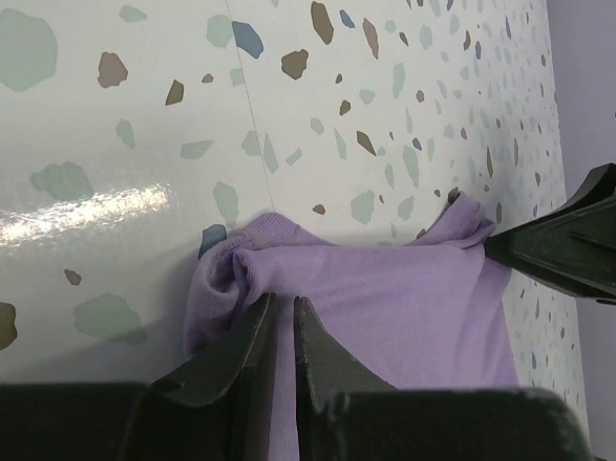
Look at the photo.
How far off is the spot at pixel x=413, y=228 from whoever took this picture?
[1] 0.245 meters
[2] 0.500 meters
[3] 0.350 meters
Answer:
[1] 0.245 meters
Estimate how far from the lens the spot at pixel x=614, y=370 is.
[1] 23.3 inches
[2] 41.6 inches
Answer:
[1] 23.3 inches
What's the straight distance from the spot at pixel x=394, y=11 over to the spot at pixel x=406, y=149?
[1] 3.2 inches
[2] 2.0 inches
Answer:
[1] 3.2 inches
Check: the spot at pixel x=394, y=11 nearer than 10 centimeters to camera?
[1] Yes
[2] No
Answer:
[2] No
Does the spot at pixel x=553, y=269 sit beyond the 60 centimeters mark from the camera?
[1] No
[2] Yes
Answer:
[1] No
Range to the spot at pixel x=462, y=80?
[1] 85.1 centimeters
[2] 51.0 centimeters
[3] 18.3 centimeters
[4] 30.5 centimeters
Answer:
[4] 30.5 centimeters
